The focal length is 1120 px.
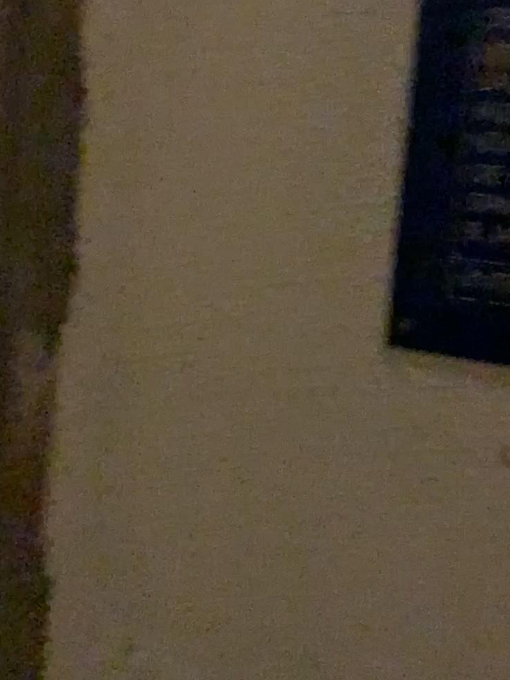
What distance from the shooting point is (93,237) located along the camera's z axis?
63 cm

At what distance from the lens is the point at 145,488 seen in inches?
25.3

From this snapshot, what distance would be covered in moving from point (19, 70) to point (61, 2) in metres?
0.06

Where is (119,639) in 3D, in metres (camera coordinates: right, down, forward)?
(-0.08, 0.17, 0.67)

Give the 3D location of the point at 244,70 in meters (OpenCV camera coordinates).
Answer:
(-0.01, -0.14, 0.58)

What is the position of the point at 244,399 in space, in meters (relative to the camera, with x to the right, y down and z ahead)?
(-0.01, 0.03, 0.60)

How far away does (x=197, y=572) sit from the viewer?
2.07 feet

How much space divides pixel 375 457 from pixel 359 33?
21cm

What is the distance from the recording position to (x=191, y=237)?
61 cm

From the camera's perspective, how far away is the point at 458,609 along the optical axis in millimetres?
567

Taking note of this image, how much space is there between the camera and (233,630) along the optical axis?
2.05 ft

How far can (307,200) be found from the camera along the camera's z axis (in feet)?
1.88

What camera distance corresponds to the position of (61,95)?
2.06 feet

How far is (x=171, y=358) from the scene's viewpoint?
24.4 inches
